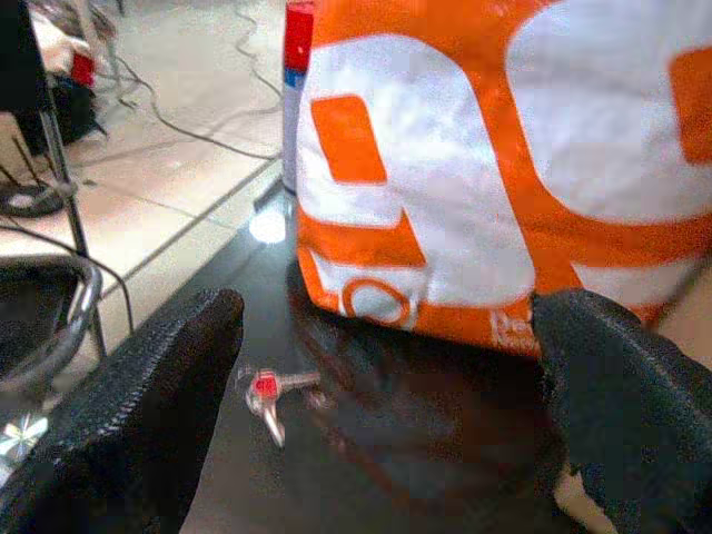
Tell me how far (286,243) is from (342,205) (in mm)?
161

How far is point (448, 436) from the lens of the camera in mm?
309

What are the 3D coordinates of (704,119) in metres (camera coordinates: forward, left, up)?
(0.203, -0.158, 0.066)

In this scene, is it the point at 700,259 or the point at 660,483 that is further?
the point at 700,259

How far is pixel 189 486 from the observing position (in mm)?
73

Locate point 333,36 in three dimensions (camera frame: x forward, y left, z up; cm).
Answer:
(26.4, 1.5, 13.5)

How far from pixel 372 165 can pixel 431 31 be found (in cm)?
8.3

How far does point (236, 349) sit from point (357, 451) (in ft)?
0.75

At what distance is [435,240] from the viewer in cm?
28.8

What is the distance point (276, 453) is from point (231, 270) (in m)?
0.19

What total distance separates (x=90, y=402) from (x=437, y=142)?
0.23 metres

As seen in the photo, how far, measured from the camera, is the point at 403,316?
33.8 centimetres

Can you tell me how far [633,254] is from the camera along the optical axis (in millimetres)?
253

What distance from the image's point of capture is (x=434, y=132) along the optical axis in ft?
0.83

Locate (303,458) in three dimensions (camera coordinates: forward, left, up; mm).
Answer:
(292, 36, -127)

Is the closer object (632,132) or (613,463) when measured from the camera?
(613,463)

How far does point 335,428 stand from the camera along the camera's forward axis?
1.011 ft

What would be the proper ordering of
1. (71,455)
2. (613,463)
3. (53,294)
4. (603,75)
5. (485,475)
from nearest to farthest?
(71,455) → (613,463) → (603,75) → (485,475) → (53,294)

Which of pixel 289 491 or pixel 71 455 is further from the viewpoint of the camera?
pixel 289 491

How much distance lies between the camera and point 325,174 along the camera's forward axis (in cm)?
30.7

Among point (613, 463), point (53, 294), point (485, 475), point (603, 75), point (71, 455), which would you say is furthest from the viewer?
point (53, 294)

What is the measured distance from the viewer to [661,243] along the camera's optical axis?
0.805 ft

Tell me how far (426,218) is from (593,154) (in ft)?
0.32
